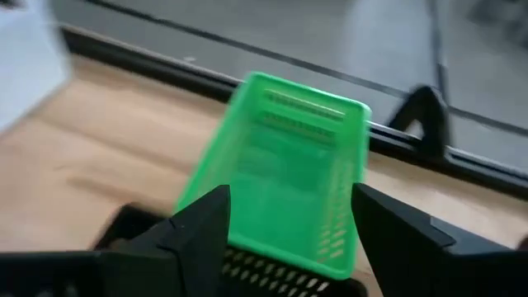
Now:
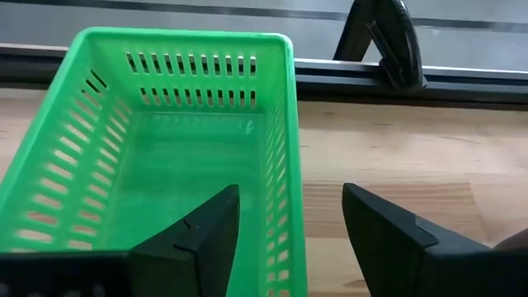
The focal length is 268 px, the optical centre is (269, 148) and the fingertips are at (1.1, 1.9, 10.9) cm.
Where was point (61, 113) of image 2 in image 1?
[233, 121]
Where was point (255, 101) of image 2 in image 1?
[332, 139]
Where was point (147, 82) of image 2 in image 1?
[271, 109]
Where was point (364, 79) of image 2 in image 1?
[406, 144]
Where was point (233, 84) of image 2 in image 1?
[323, 125]
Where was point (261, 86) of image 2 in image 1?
[341, 131]
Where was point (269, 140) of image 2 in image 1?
[338, 167]
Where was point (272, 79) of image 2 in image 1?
[350, 130]
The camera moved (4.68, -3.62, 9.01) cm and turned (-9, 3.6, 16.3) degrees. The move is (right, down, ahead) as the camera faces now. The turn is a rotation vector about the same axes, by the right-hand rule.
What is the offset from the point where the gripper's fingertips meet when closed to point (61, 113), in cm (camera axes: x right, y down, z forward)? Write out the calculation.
In image 1: (233, 121)
Lens distortion: small
Corrected for the turn = (233, 121) rotated by (9, -3.6, -16.3) degrees = (202, 92)
Shift in x = 202 − 61 = 141 px
Pixels from centre = 202 − 269 = -67 px
Depth = (focal length × move right − pixels from centre × move ahead) / shift = (268 × 4.68 − (-67) × 9.01) / 141 = (1254.24 − (-603.67)) / 141 = 1857.91 / 141 = 13.2 cm
Right of the camera = (x − centre x) × depth / focal length = (61 − 269) × 13.2 / 268 = -10.2 cm
Down from the camera = (y − centre y) × depth / focal length = (113 − 148) × 13.2 / 268 = -1.7 cm
Offset = (right, down, depth) − fingertips = (-10.2, -1.7, 13.2) − (1.1, 1.9, 10.9) = (-11.3, -3.6, 2.3) cm
If I closed now, would that point be between the fingertips? no
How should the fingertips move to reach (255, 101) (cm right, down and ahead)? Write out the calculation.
In image 1: (332, 139)
Lens distortion: small
Corrected for the turn = (332, 139) rotated by (9, -3.6, -16.3) degrees = (305, 82)
Shift in x = 305 − 255 = 50 px
Pixels from centre = 305 − 269 = 36 px
Depth = (focal length × move right − pixels from centre × move ahead) / shift = (268 × 4.68 − 36 × 9.01) / 50 = (1254.24 − 324.36) / 50 = 929.88 / 50 = 18.6 cm
Right of the camera = (x − centre x) × depth / focal length = (255 − 269) × 18.6 / 268 = -1.0 cm
Down from the camera = (y − centre y) × depth / focal length = (101 − 148) × 18.6 / 268 = -3.3 cm
Offset = (right, down, depth) − fingertips = (-1.0, -3.3, 18.6) − (1.1, 1.9, 10.9) = (-2.1, -5.2, 7.7) cm
If I closed now, would that point be between the fingertips? no
